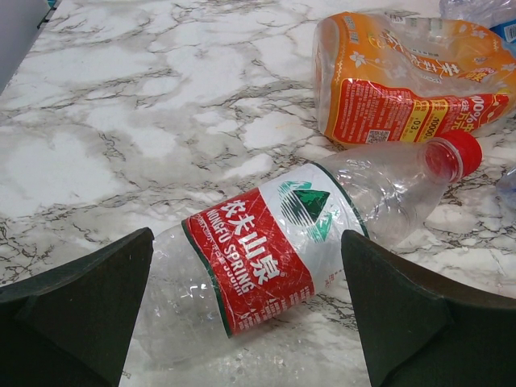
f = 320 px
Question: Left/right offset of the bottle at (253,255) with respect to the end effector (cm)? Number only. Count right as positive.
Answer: 0.3

